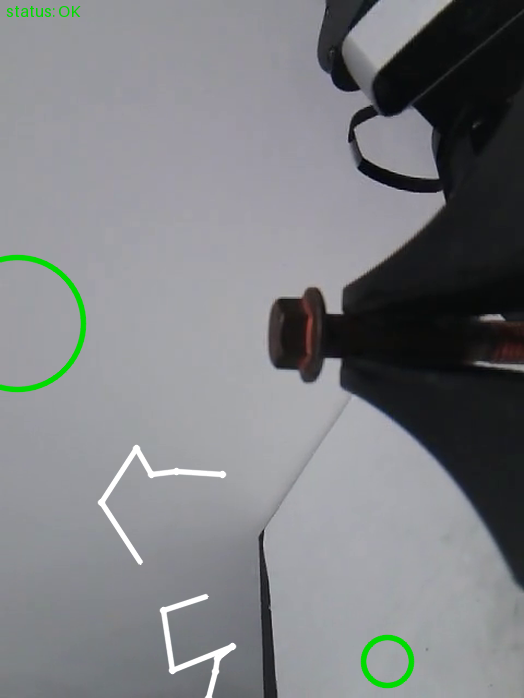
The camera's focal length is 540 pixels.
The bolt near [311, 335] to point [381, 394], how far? 2.3 cm
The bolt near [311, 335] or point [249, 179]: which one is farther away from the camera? Point [249, 179]
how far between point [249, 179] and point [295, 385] 30.4 cm
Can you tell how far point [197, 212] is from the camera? 67.9 cm
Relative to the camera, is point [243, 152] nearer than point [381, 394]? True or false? False
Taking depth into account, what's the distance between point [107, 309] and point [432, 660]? 52.9 cm
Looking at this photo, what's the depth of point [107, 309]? 71.8 cm
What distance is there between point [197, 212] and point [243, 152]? 9.2 cm
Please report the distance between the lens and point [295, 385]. 80.1 cm
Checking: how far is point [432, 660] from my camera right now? 42.3 cm
